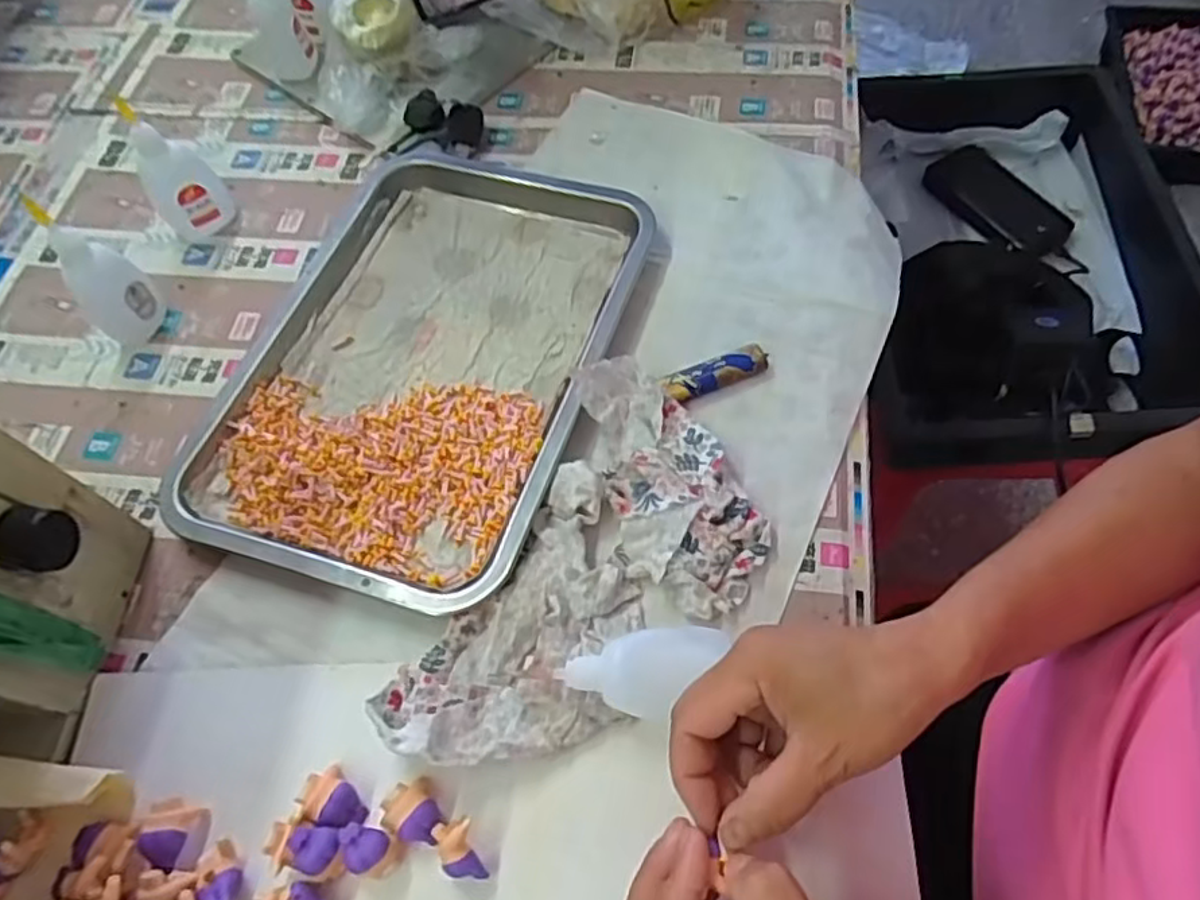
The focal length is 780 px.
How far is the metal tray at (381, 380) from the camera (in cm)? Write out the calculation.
Edges: (506, 165), (313, 577)
Real size: about 28.5 cm
Size in pixels = sqrt((506 - 313)^2 + (577 - 165)^2) = 455 px
Distance from the camera = focal length * real size / size in pixels = 780 * 28.5 / 455 = 48.9 cm
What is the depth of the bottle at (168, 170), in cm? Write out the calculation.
Edges: (115, 99), (225, 229)
Real size: about 11.5 cm
Size in pixels = sqrt((225 - 115)^2 + (229 - 99)^2) = 170 px
Distance from the camera = focal length * real size / size in pixels = 780 * 11.5 / 170 = 52.8 cm
